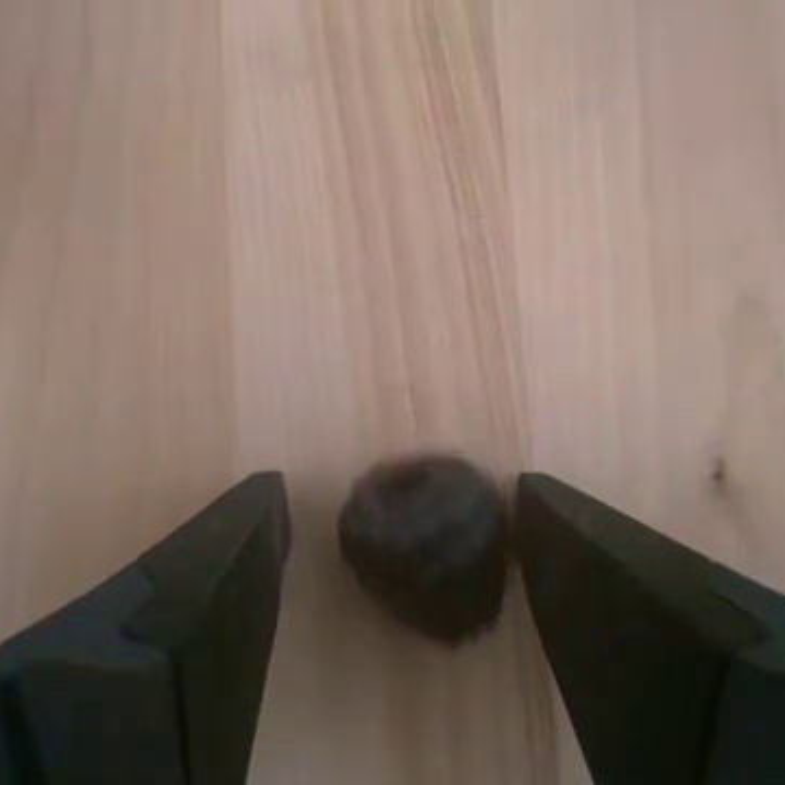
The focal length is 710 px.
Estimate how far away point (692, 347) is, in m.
0.111
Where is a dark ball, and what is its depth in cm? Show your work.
Location: (421, 522)
Endpoints: (423, 456), (423, 631)
Size in pixels = 631 - 456 = 175 px
Actual size ~ 2.5 cm
Distance from the camera = focal length * actual size / size in pixels = 710 * 2.5 / 175 = 10.1 cm
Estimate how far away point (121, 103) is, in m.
0.119
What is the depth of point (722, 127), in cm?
11.8
